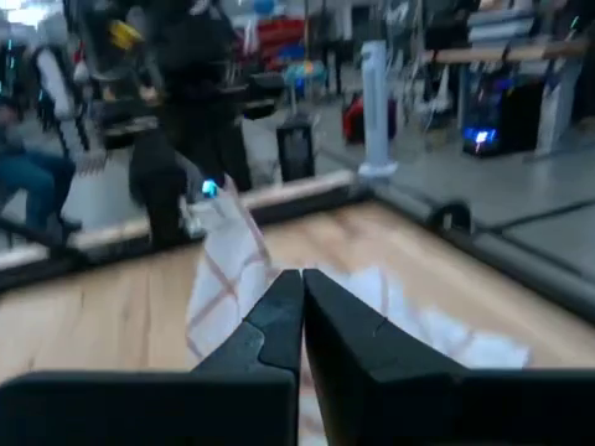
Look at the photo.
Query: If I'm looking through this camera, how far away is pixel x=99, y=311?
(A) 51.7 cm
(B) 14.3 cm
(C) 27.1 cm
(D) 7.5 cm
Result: A
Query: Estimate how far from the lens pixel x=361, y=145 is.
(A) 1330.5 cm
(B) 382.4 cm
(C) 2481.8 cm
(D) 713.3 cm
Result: B
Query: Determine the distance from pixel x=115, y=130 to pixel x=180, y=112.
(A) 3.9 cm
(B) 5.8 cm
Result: B
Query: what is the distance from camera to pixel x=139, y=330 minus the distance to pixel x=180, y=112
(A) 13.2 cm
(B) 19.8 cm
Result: A
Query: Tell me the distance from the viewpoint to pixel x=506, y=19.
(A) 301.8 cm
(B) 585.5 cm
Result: A
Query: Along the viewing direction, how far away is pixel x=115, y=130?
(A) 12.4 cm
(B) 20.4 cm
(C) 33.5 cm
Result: C
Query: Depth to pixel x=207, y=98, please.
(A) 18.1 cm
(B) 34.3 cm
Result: B
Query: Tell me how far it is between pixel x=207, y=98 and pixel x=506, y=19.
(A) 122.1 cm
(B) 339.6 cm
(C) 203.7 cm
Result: B
